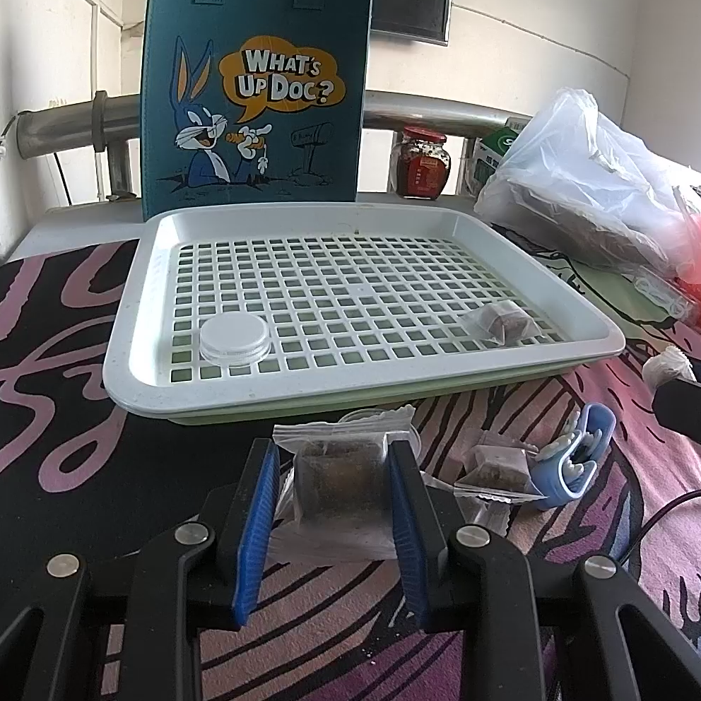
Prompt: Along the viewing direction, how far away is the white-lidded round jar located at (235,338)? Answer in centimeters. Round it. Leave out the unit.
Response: 23

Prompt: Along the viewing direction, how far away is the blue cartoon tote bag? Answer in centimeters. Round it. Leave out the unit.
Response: 42

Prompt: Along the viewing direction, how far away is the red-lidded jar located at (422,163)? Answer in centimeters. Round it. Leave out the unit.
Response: 56

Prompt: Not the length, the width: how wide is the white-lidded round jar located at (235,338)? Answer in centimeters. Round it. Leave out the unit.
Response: 4

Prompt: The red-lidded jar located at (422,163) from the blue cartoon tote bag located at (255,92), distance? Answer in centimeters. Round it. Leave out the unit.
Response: 25

